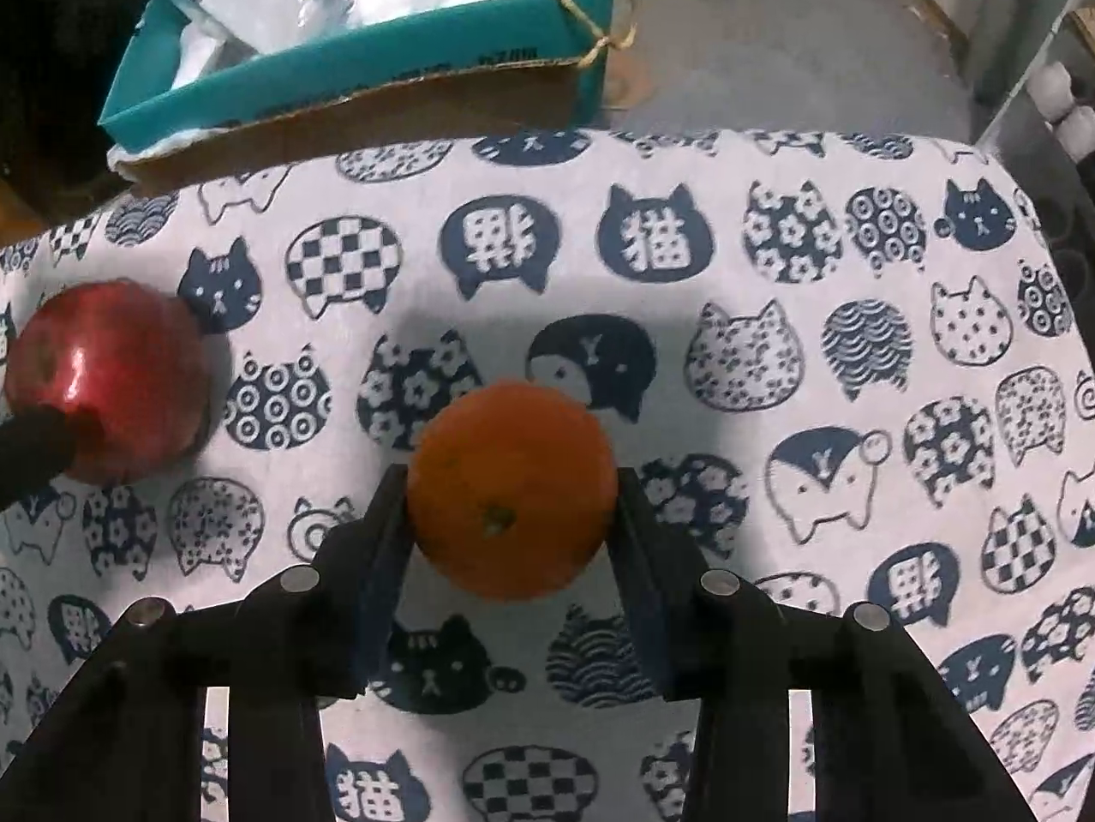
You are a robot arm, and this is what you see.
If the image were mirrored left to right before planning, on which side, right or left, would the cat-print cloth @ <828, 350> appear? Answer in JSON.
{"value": "left"}
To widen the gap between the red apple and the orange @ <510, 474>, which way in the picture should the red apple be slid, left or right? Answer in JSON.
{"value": "left"}
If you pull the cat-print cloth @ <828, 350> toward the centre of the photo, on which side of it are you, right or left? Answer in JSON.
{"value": "left"}
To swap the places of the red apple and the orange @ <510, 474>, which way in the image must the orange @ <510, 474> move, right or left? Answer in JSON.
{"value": "left"}
